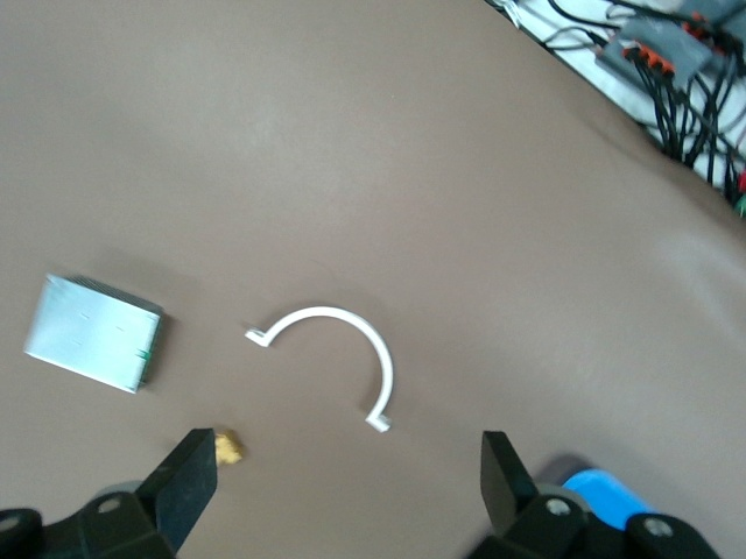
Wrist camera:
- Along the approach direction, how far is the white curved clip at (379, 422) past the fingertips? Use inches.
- Around 14.0 in.
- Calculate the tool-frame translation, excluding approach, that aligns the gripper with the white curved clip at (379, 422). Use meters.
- 0.013 m right, then 0.131 m down.
